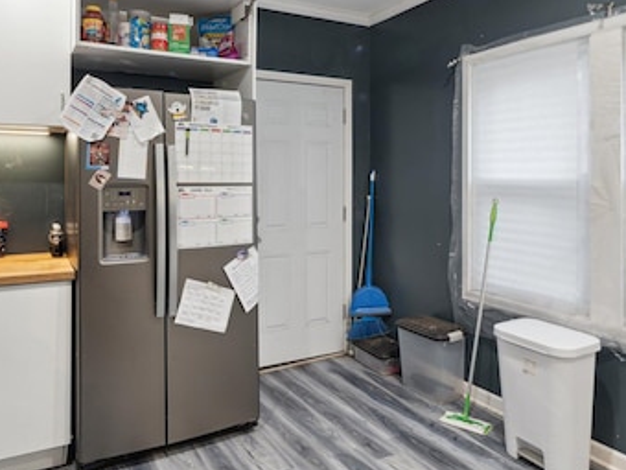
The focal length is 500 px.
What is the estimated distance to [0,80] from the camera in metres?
2.15

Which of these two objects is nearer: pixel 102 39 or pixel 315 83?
pixel 102 39

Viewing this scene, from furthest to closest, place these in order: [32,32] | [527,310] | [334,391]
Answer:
[334,391] → [527,310] → [32,32]

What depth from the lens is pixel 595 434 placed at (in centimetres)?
249

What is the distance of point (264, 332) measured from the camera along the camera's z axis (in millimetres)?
3479

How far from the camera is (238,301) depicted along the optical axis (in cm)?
253

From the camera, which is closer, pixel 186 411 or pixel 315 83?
pixel 186 411

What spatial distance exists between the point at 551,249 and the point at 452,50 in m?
1.31

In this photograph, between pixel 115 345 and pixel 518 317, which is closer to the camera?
pixel 115 345

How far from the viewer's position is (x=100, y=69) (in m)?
2.65

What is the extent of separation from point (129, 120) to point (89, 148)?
0.71 ft

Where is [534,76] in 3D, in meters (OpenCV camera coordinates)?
(1.13, -0.83, 2.56)

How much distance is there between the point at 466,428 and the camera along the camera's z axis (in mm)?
2771

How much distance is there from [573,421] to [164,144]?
2158 mm

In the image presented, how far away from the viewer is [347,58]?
3.59m

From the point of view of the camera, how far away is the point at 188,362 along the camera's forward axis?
2441 mm

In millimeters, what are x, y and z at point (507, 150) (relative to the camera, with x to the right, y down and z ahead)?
(1049, -475, 2745)

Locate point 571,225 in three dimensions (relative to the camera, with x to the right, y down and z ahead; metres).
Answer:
(1.24, -0.06, 2.50)

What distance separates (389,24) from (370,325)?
2.18 metres

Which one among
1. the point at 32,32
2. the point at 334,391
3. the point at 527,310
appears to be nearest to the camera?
the point at 32,32

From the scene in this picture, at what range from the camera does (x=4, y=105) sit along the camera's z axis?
2.16 m

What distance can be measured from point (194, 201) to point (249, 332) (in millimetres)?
731

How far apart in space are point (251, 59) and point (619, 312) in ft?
6.84
